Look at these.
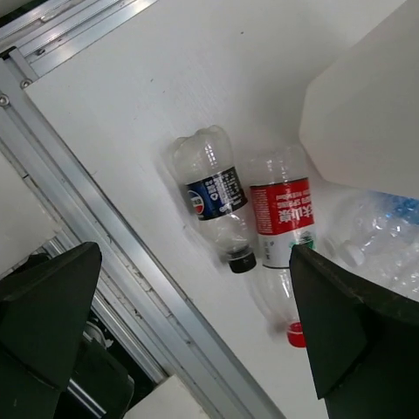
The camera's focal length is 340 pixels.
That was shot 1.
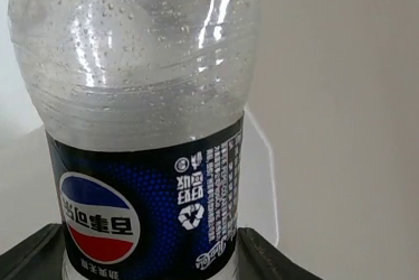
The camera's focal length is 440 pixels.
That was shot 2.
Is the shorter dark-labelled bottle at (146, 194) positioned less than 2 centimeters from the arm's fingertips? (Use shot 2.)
No.
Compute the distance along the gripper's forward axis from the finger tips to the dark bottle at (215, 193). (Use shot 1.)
Approx. 14.9 centimeters.
